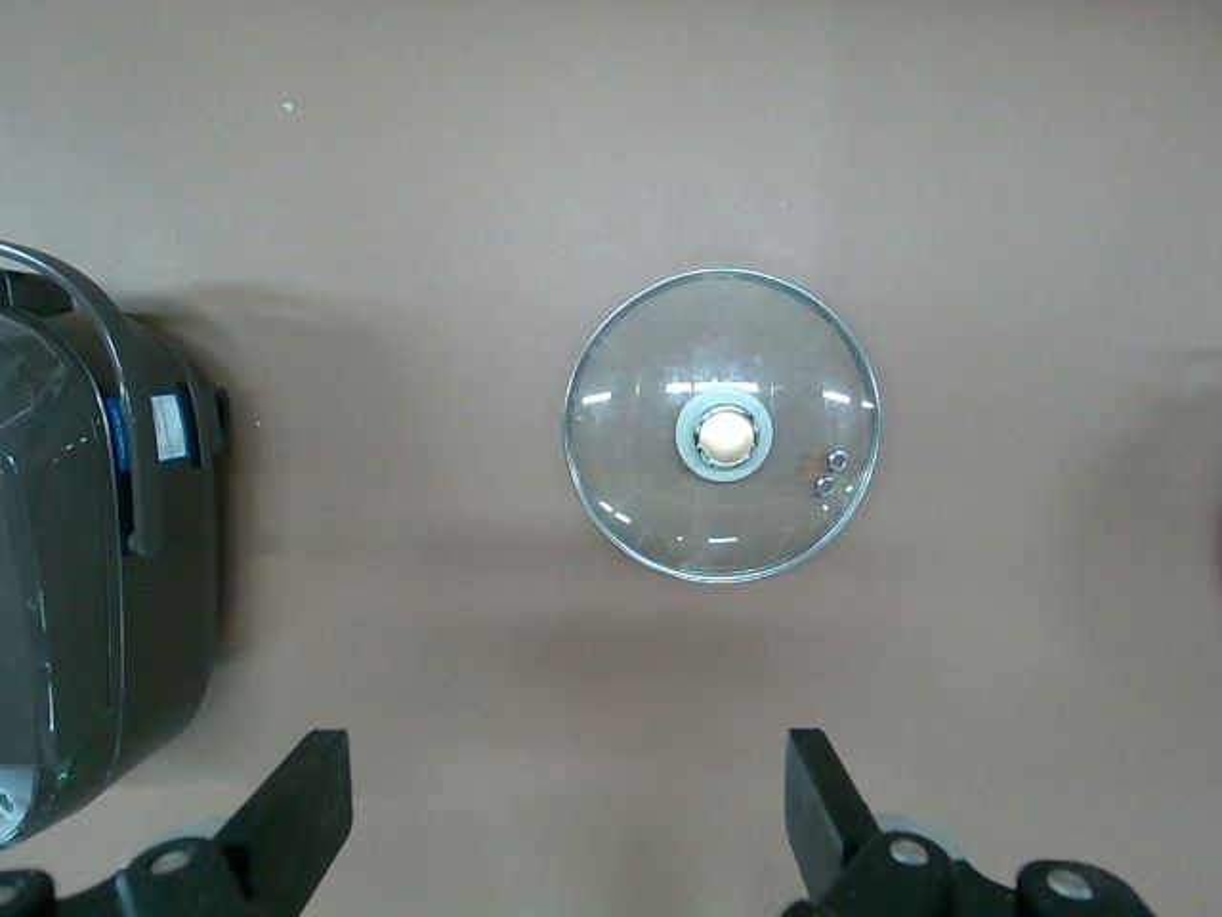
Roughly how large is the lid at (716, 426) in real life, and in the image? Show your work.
Actual size: about 24.0 cm
Endpoints: (564, 426), (879, 426)
Size in pixels = 879 - 564 = 315 px
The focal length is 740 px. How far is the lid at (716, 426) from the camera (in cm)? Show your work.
Depth = focal length * actual size / size in pixels = 740 * 24.0 / 315 = 56.4 cm
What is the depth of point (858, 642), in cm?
58.3
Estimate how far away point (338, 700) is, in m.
0.619
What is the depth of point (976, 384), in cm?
55.2
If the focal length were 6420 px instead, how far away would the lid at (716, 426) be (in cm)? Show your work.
Depth = focal length * actual size / size in pixels = 6420 * 24.0 / 315 = 489.1 cm
